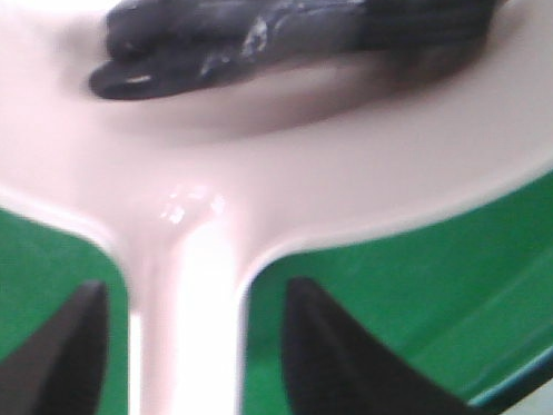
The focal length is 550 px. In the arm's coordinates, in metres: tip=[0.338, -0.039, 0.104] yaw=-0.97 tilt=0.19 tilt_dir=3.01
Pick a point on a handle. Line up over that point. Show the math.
Handle: at (184, 358)
Going straight down, the gripper lands at: (196, 316)
Error right in the image ≈ -0.001 m
Error up in the image ≈ -0.007 m
Image right, in the arm's axes = (cos(yaw), sin(yaw)) = (cos(-0.97), sin(-0.97)) = (0.565, -0.825)
Image up, in the arm's axes = (-sin(yaw), cos(yaw)) = (0.825, 0.565)
Move = error right × image right + error up × image up = -0.001 × (0.565, -0.825) + (-0.007) × (0.825, 0.565) = (-0.006, -0.003) m
Target = tip + move = (0.338, -0.039) + (-0.006, -0.003) = (0.332, -0.042) m
Distance to move = √((-0.006)² + (-0.003)²) = 0.007 m
Lined up before moving (within 0.02 m)? 0.007 < 0.02, so yes
